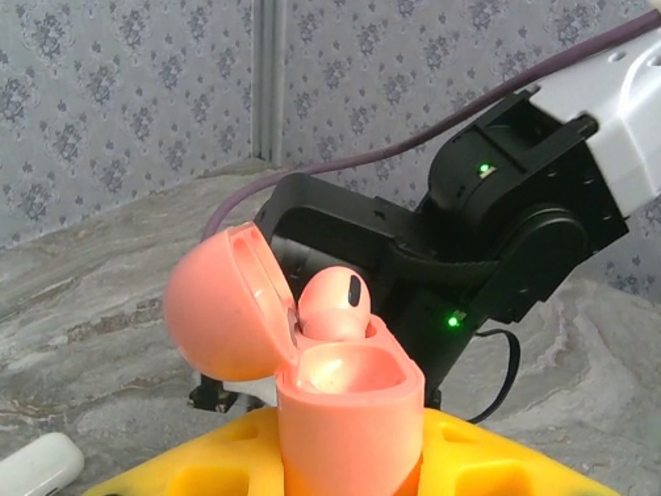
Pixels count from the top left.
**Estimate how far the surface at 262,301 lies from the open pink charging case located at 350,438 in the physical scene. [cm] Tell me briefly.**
approx 2.1cm

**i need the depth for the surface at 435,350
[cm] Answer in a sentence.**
It's about 25.2cm away.

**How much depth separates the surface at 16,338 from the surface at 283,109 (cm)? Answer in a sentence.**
I'd say 45.7cm.

